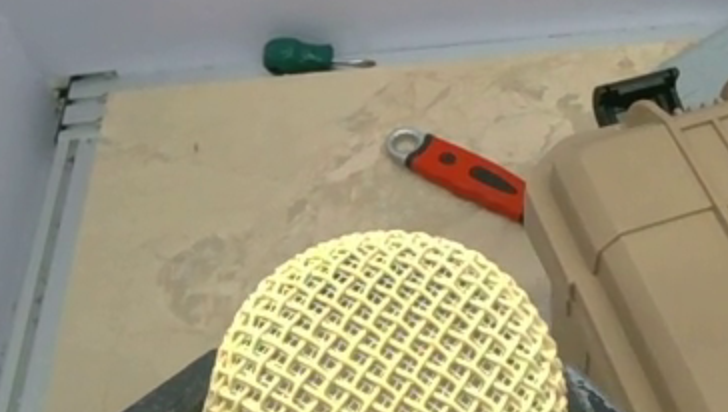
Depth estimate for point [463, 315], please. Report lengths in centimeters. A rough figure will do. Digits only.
12

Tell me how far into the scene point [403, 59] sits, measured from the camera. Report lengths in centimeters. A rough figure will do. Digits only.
76

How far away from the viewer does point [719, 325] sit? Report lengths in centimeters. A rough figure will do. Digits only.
33

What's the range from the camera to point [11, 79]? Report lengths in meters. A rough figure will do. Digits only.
0.74

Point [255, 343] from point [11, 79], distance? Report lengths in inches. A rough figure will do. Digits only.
27

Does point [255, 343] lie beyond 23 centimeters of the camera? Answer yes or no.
no

